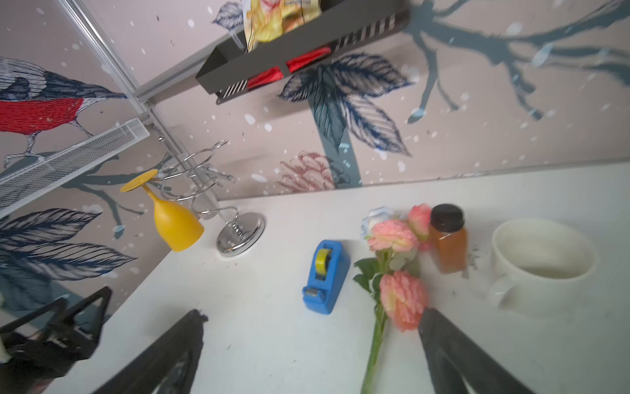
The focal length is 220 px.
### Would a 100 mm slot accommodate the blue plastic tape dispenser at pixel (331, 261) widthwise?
Yep.

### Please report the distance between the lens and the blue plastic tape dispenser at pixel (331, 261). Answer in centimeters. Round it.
40 cm.

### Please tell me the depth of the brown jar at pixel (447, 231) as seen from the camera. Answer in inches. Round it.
12 in.

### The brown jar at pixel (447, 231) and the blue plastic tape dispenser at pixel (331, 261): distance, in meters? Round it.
0.19 m.

